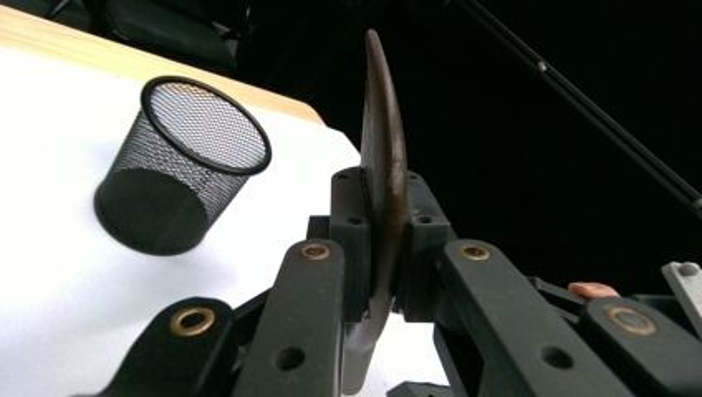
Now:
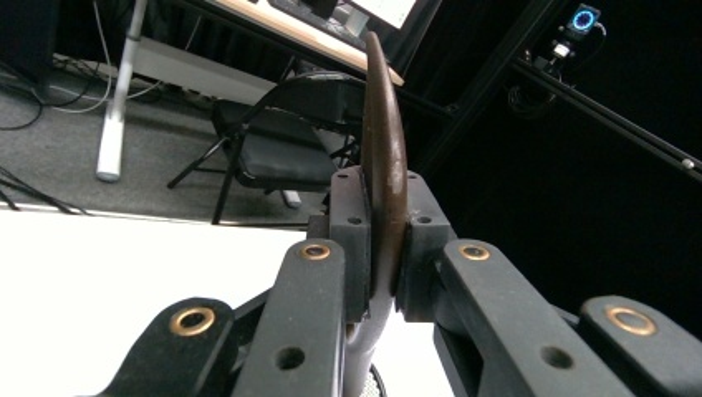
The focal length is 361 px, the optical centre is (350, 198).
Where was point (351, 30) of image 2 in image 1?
out of view
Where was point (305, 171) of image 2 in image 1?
[192, 44]
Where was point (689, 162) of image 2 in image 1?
[543, 67]
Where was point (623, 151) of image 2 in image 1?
[498, 56]
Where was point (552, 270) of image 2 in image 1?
[430, 164]
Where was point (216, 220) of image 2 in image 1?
hidden
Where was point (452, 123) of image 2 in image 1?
[353, 18]
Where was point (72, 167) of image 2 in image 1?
out of view
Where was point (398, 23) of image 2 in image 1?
out of view
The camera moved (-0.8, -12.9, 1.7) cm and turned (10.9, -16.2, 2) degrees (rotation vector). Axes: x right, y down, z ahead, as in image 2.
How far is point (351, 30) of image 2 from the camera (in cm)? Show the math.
In image 1: out of view, so can't triangulate
Depth by eye ≈ 157.3 cm
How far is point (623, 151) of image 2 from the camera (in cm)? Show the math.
In image 1: (498, 56)
Lens distortion: small
Without the rotation = (498, 56) rotated by (-10.9, 16.2, -2) degrees = (618, 107)
Parallax in y = 107 − 151 = -44 px
Pixels from centre = 107 − 198 = -91 px
Depth = (focal length × move down − pixels from centre × move ahead) ÷ parallax = (361 × (-12.9) − (-91) × 1.7) ÷ (-44) = (-4656.9 − (-154.7)) ÷ (-44) = -4502.2 ÷ (-44) = 102.3 cm
